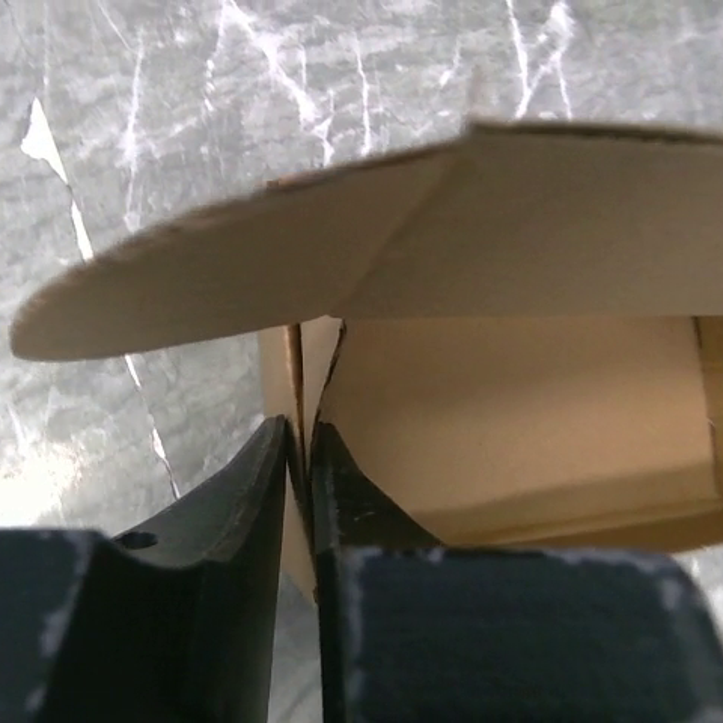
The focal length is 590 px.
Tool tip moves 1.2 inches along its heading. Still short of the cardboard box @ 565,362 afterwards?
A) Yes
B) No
A
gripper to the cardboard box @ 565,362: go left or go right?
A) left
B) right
B
